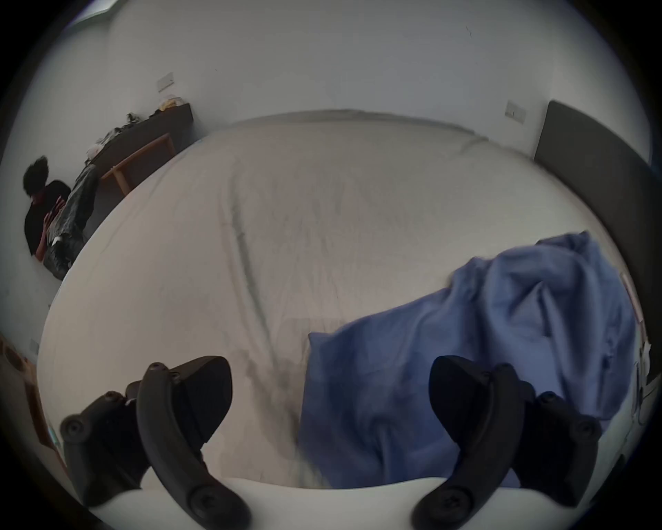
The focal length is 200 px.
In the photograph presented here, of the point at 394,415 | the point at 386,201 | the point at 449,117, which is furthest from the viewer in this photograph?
the point at 449,117

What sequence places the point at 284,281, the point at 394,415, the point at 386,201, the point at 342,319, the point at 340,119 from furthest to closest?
the point at 340,119 → the point at 386,201 → the point at 284,281 → the point at 342,319 → the point at 394,415

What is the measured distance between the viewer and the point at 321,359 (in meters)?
0.121

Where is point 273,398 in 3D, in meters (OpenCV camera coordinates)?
(-0.038, 0.087, 0.106)

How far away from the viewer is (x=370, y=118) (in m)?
0.645

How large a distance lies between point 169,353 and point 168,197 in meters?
0.346

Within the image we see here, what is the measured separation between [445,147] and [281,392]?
25.31 inches

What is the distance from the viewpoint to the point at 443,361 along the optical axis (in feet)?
0.244

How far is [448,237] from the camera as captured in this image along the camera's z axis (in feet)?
0.640

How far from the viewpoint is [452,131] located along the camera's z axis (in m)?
0.637

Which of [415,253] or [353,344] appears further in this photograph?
[415,253]

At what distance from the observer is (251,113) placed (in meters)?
0.847

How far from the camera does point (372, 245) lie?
7.44 inches

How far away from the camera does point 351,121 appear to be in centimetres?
59.7

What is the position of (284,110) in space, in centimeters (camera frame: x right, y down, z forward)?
(-25.7, -85.8, 84.5)

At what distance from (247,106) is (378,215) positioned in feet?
3.846

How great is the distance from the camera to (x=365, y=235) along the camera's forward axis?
0.199 metres

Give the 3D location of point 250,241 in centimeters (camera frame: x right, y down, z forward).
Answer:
(-8.8, -2.7, 19.9)

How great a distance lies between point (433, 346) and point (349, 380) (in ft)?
0.204

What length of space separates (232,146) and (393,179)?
0.499m

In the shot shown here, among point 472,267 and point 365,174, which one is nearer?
point 472,267

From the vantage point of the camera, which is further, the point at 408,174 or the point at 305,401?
the point at 408,174

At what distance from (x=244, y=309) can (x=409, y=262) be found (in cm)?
15.2
